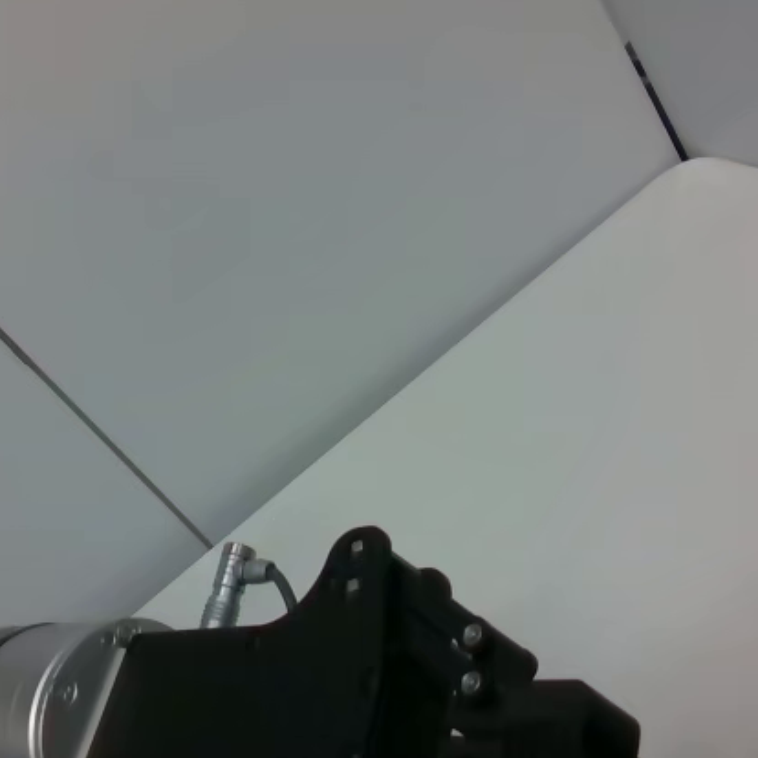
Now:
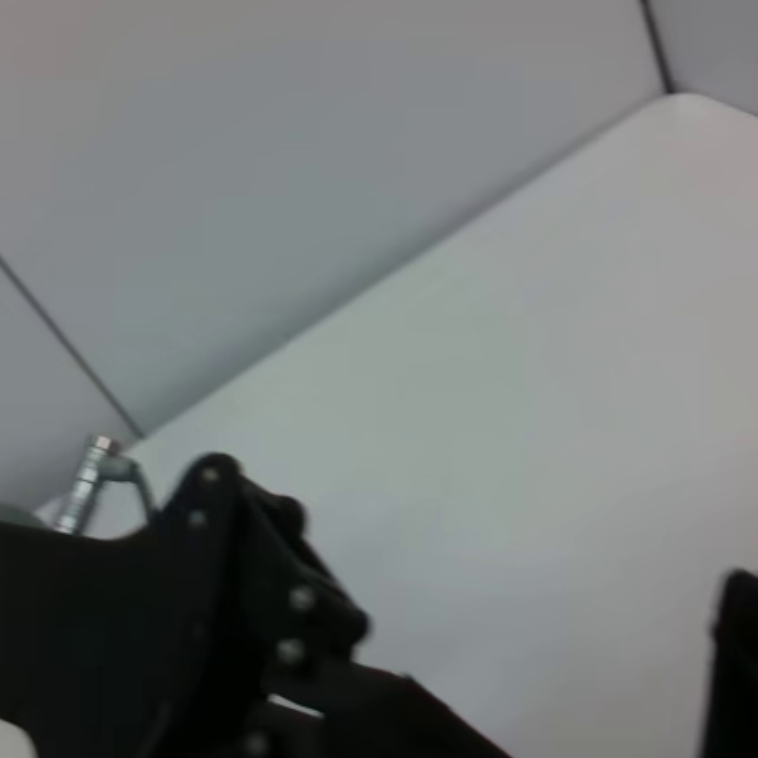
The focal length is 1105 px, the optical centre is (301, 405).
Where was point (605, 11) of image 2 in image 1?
[604, 93]
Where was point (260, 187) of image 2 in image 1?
[297, 299]
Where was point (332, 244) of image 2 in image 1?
[372, 344]
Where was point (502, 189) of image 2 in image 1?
[531, 271]
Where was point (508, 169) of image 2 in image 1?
[533, 252]
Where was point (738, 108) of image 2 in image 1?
[749, 165]
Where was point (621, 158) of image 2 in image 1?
[641, 227]
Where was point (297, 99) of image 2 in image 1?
[320, 214]
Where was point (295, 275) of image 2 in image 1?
[341, 378]
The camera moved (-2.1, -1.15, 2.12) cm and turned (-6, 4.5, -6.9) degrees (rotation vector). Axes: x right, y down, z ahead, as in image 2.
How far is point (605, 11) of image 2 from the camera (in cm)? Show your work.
Match in image 1: (604, 93)
Lens distortion: small
Corrected for the turn = (604, 93) rotated by (6, -4.5, 6.9) degrees = (564, 6)
Disparity in x = 564 − 605 = -41 px
Pixels from centre = 564 − 301 = 263 px
Depth = (focal length × move right − pixels from centre × move ahead) ÷ disparity = (1105 × (-2.1) − 263 × 2.12) ÷ (-41) = (-2320.5 − 557.56) ÷ (-41) = -2878.06 ÷ (-41) = 70.2 cm
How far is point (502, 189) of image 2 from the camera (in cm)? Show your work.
Match in image 1: (531, 271)
Lens distortion: small
Corrected for the turn = (531, 271) rotated by (6, -4.5, 6.9) degrees = (466, 178)
Disparity in x = 466 − 502 = -36 px
Pixels from centre = 466 − 301 = 165 px
Depth = (focal length × move right − pixels from centre × move ahead) ÷ disparity = (1105 × (-2.1) − 165 × 2.12) ÷ (-36) = (-2320.5 − 349.8) ÷ (-36) = -2670.3 ÷ (-36) = 74.2 cm
